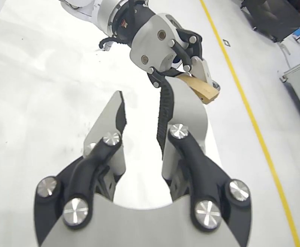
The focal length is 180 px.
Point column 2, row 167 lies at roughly 0.28 metres from the camera.
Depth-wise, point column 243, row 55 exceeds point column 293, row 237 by 0.90 metres.
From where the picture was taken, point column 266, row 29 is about 3.22 metres away.
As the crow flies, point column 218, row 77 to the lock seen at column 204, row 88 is 1.93 metres.
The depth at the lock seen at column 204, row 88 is 0.20 metres.
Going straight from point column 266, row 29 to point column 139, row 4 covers 4.09 metres.
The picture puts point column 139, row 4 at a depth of 0.21 metres.
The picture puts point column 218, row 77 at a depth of 1.94 metres.
